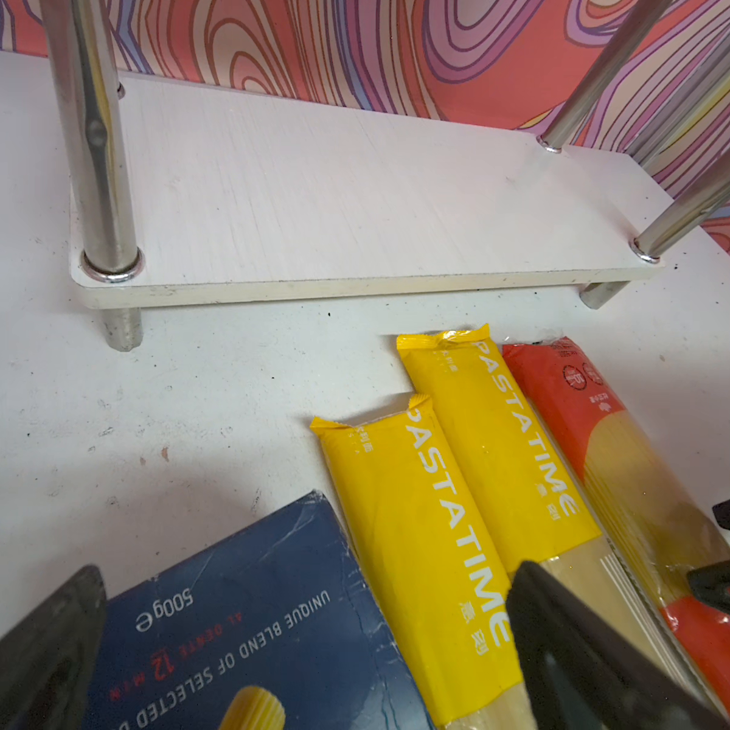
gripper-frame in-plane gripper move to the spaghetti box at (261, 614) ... left 1.4cm; down 5.3cm
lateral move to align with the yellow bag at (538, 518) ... right 14.5cm
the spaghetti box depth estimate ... 14.5cm
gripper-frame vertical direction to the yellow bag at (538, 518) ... down
